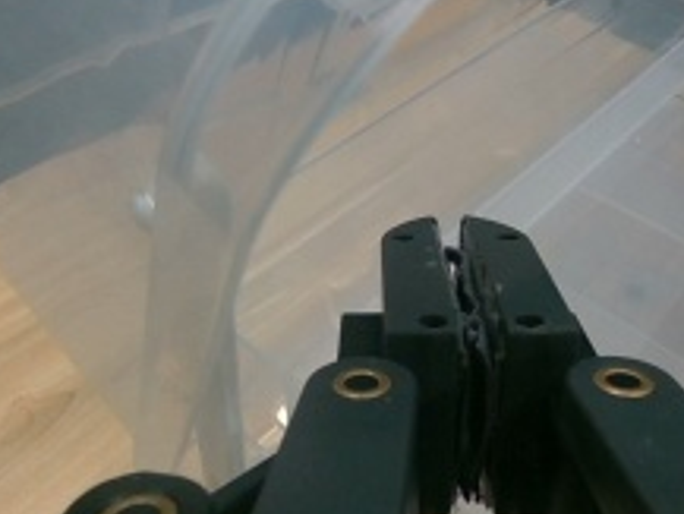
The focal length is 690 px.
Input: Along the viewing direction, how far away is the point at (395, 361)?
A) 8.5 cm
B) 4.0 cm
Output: A
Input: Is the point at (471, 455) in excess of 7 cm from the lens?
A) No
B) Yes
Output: B
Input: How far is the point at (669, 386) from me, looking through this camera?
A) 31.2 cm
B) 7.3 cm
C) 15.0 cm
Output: B
